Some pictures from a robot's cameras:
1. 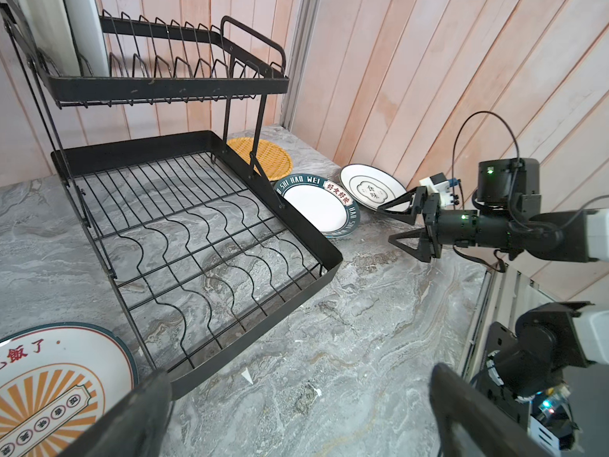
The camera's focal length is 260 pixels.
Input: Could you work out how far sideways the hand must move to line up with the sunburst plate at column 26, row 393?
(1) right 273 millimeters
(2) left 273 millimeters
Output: (2)
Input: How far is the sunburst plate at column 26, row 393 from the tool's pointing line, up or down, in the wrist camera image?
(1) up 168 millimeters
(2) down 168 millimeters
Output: (2)
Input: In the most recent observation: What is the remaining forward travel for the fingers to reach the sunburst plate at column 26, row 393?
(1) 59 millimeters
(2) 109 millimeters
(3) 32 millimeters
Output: (2)
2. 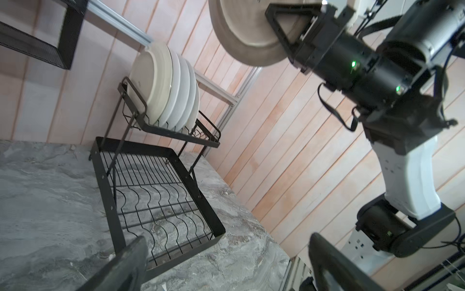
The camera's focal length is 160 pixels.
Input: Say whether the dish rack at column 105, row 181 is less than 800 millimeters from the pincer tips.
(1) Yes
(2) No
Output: (1)
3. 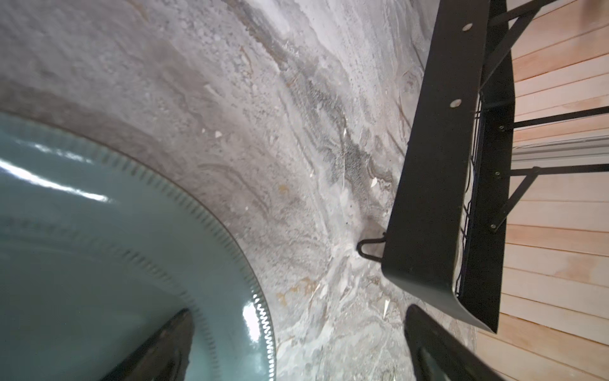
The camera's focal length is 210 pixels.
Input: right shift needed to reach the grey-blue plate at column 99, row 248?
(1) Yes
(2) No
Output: (2)
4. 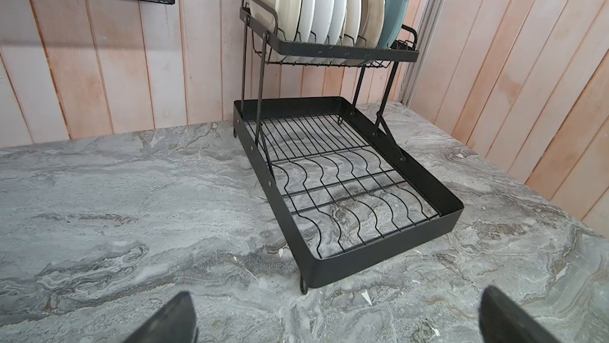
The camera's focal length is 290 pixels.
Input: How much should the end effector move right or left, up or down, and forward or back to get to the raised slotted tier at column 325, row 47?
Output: Left 11 millimeters / up 15 millimeters / forward 359 millimeters.
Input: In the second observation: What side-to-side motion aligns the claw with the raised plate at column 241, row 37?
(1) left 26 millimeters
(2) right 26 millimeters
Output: (2)
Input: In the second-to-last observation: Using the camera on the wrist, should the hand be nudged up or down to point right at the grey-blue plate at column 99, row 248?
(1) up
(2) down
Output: (1)
